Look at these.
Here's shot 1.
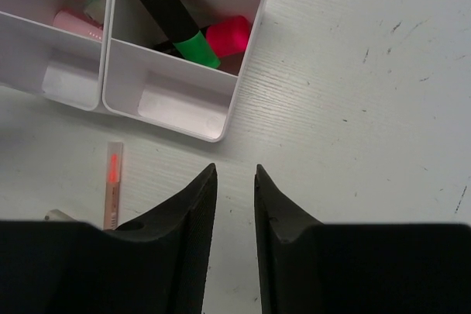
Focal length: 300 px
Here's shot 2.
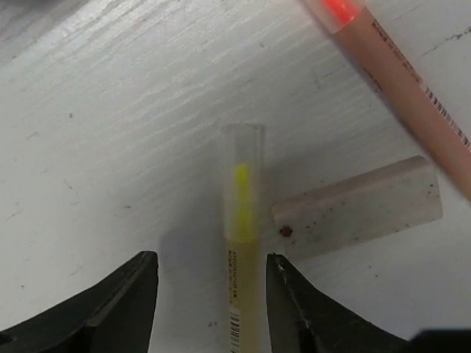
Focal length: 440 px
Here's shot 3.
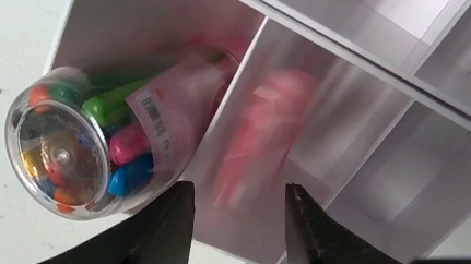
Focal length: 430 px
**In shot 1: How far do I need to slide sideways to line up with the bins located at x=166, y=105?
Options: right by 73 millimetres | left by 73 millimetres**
left by 73 millimetres

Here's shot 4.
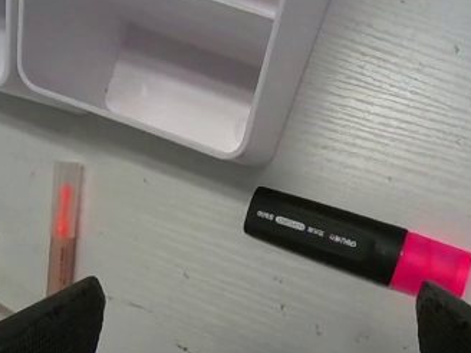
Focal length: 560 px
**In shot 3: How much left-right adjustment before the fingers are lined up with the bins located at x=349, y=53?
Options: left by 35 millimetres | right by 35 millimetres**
right by 35 millimetres

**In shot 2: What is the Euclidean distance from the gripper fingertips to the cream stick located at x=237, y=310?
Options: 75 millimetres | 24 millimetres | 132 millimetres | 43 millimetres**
24 millimetres

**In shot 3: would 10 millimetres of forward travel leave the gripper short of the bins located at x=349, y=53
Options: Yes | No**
Yes

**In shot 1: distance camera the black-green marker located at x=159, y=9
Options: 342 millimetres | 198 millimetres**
198 millimetres

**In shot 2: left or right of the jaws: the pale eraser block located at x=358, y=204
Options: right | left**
right

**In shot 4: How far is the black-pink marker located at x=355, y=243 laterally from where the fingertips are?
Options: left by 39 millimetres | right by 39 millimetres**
right by 39 millimetres

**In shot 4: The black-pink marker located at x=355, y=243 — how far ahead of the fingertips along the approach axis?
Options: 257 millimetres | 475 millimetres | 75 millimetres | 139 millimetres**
75 millimetres

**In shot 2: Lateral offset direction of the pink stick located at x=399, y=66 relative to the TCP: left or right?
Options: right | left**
right

